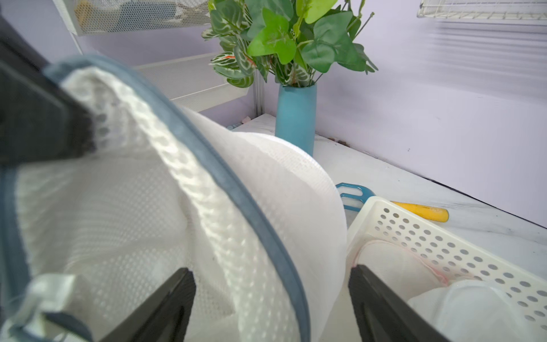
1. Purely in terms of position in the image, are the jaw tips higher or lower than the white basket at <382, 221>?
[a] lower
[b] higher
[a] lower
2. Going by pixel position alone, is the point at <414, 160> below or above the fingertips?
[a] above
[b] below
[a] above
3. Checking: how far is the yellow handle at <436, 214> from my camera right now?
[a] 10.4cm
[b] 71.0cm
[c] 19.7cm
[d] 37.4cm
[d] 37.4cm
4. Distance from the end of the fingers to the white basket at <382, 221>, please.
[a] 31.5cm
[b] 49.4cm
[a] 31.5cm
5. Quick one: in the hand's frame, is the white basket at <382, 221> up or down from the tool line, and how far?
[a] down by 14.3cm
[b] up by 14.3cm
[a] down by 14.3cm
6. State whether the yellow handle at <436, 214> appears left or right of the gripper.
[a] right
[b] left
[a] right
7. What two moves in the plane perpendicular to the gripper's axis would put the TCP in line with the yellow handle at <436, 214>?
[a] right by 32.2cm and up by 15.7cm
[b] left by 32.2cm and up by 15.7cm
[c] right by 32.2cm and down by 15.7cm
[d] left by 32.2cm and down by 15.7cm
[c] right by 32.2cm and down by 15.7cm
